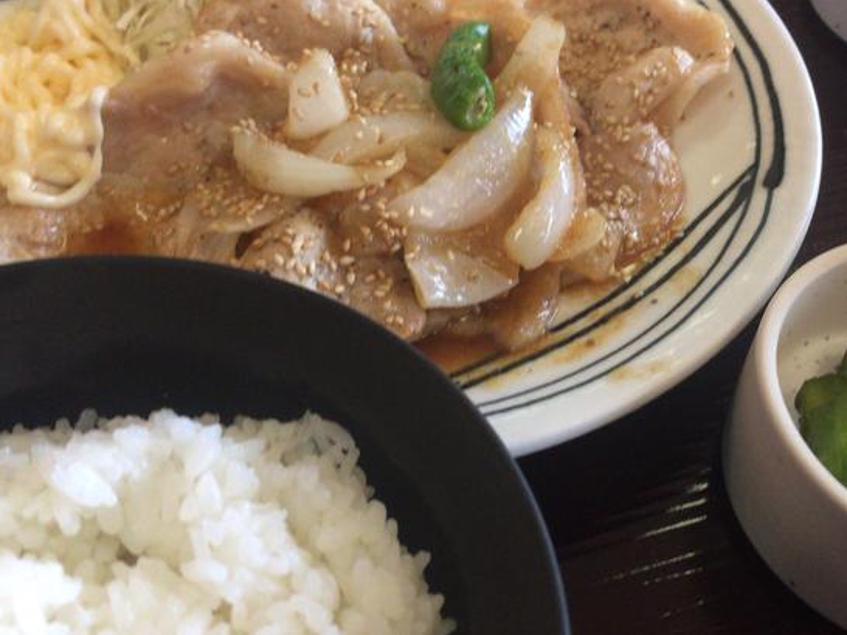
### What distance is there between the grilled pork slice at <307, 20> and the sliced onion at <303, 168> (millimeters)? Answer in JSON.
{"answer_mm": 48}

### Pick the farther one: the pork with sauce at <363, 235> or pixel <87, 612>. Answer in JSON.
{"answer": "pork with sauce at <363, 235>"}

### What's the depth to pixel <149, 145> (millimeters)? Answer in JSON.
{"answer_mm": 345}

### Estimate the camera's range to the sliced onion at <303, 168>. Give it in millimeters. Answer in JSON.
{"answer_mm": 328}

### Which would the camera see as farther away: the grilled pork slice at <307, 20> or pixel <272, 402>? Answer in JSON.
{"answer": "grilled pork slice at <307, 20>"}

